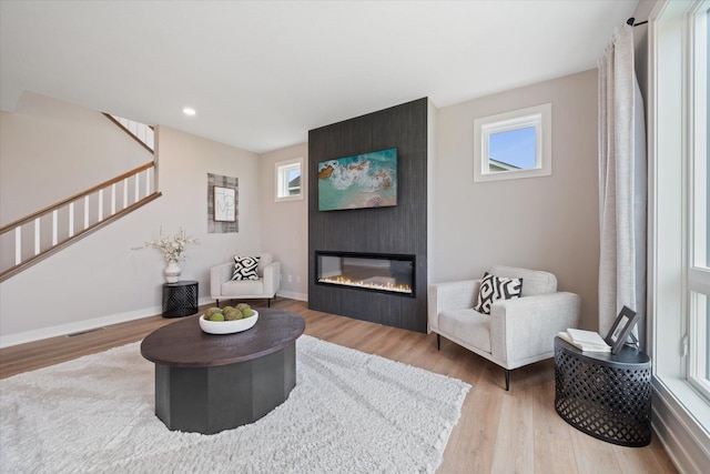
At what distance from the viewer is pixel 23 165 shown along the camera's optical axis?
352cm

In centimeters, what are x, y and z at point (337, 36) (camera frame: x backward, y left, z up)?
(-207, 13, 155)

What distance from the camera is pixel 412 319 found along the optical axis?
3.10 meters

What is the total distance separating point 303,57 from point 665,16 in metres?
2.36

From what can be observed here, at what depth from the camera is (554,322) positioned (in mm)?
2043

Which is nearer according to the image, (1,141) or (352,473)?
(352,473)

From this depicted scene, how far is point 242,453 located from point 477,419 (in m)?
1.32

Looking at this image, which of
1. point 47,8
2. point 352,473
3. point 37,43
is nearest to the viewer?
point 352,473

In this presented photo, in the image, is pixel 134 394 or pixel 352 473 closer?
pixel 352 473

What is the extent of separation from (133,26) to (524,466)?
11.9ft

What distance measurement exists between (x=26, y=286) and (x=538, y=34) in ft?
17.6

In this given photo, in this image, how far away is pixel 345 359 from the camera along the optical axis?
235cm

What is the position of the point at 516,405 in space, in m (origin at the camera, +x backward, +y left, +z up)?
(-1.74, -1.05, -1.09)

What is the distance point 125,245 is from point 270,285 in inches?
75.0

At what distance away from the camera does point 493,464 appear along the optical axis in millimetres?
1294

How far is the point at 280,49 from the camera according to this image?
2221 mm

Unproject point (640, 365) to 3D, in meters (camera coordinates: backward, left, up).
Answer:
(-1.41, -1.50, -0.67)

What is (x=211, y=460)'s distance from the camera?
129 cm

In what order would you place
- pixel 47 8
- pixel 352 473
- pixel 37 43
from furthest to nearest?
pixel 37 43 → pixel 47 8 → pixel 352 473

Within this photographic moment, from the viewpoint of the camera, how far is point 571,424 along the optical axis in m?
1.55

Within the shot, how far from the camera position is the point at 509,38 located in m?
2.10

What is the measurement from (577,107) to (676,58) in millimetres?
1082

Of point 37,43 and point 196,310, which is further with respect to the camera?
point 196,310
